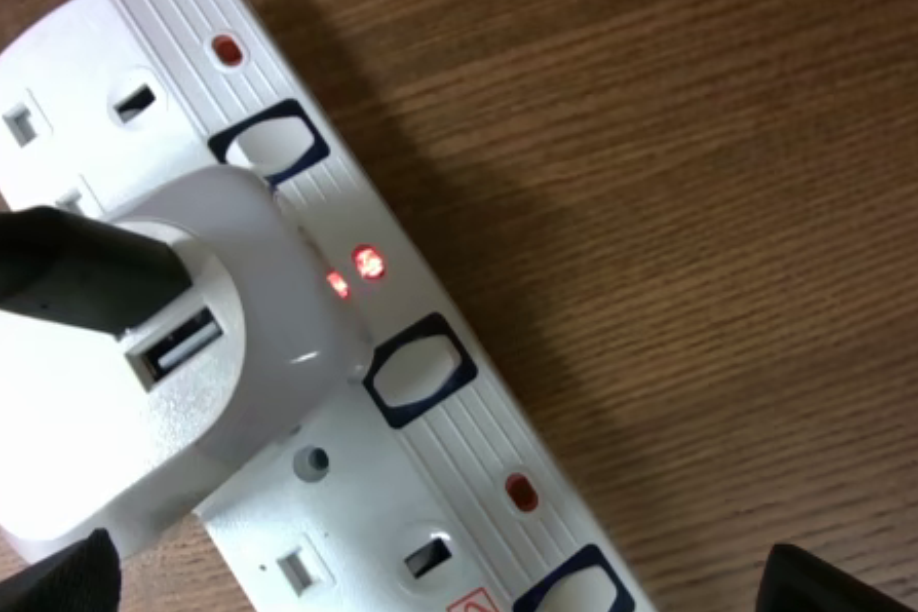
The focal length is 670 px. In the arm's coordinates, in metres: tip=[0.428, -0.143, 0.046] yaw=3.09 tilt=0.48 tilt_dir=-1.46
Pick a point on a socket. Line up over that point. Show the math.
Socket: pixel (487, 518)
Where the gripper would land: (453, 523)
Gap right in the picture ≈ 0.006 m
Gap up in the picture ≈ 0.001 m
Picture right, in the arm's axes = (cos(yaw), sin(yaw)) = (cos(3.09), sin(3.09)) = (-0.999, 0.052)
Picture up, in the arm's axes = (-sin(yaw), cos(yaw)) = (-0.052, -0.999)
Move = gap right · picture right + gap up · picture up = 0.006 · (-0.999, 0.052) + 0.001 · (-0.052, -0.999) = (-0.006, -0.001) m
Goal = tip + move = (0.428, -0.143) + (-0.006, -0.001) = (0.422, -0.144) m
Distance to move = √((-0.006)² + (-0.001)²) = 0.006 m
Lined up to begin with (within 0.02 m)? 0.006 < 0.02, so yes
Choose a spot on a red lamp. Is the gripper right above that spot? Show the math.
Red lamp: pixel (370, 265)
Where the gripper would land: (453, 523)
Gap right in the picture ≈ -0.018 m
Gap up in the picture ≈ 0.050 m
Picture right, in the arm's axes = (cos(yaw), sin(yaw)) = (cos(3.09), sin(3.09)) = (-0.999, 0.052)
Picture up, in the arm's axes = (-sin(yaw), cos(yaw)) = (-0.052, -0.999)
Move = gap right · picture right + gap up · picture up = -0.018 · (-0.999, 0.052) + 0.050 · (-0.052, -0.999) = (0.015, -0.051) m
Goal = tip + move = (0.428, -0.143) + (0.015, -0.051) = (0.443, -0.194) m
Distance to move = √(0.015² + (-0.051)²) = 0.053 m
Lined up (within 0.02 m)? 0.053 ≥ 0.02, so no
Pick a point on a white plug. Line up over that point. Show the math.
White plug: pixel (97, 415)
Where the gripper would land: (453, 523)
Gap right in the picture ≈ -0.052 m
Gap up in the picture ≈ 0.022 m
Picture right, in the arm's axes = (cos(yaw), sin(yaw)) = (cos(3.09), sin(3.09)) = (-0.999, 0.052)
Picture up, in the arm's axes = (-sin(yaw), cos(yaw)) = (-0.052, -0.999)
Move = gap right · picture right + gap up · picture up = -0.052 · (-0.999, 0.052) + 0.022 · (-0.052, -0.999) = (0.051, -0.025) m
Goal = tip + move = (0.428, -0.143) + (0.051, -0.025) = (0.479, -0.168) m
Distance to move = √(0.051² + (-0.025)²) = 0.057 m
Lined up to begin with (within 0.02 m)? 0.057 ≥ 0.02, so no
